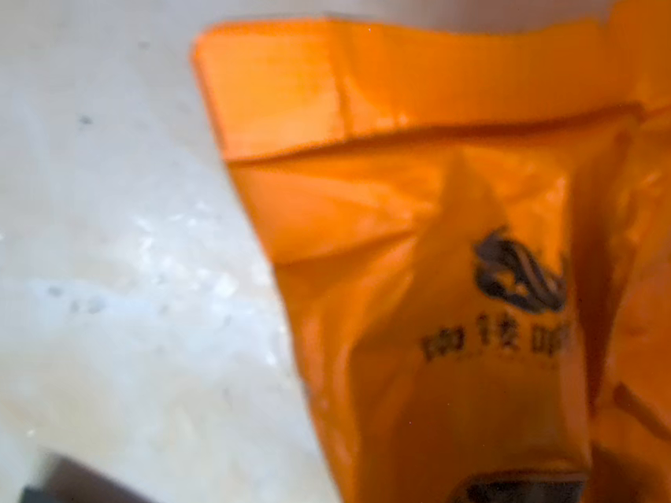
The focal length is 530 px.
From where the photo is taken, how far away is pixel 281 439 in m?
0.109

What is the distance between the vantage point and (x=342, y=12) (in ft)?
0.272

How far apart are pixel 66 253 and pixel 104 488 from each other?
0.147 feet

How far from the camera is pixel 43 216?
0.349ft

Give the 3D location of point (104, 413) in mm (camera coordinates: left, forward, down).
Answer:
(40, 116, 28)

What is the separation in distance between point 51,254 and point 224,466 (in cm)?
4.6

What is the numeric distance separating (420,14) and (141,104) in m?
0.045

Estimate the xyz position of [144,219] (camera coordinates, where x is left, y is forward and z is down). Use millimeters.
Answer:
(29, 102, -5)

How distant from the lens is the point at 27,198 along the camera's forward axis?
0.348 ft

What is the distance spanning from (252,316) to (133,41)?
44 mm

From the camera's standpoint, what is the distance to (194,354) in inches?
4.24

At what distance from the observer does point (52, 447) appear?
0.398ft

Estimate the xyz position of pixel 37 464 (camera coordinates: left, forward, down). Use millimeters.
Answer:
(53, 123, 38)

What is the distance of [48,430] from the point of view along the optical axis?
12.0 centimetres

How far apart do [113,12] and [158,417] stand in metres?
0.065

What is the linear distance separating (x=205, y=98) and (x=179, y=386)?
0.163 feet

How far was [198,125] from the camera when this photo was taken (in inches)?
3.71

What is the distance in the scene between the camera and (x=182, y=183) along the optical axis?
0.322 feet
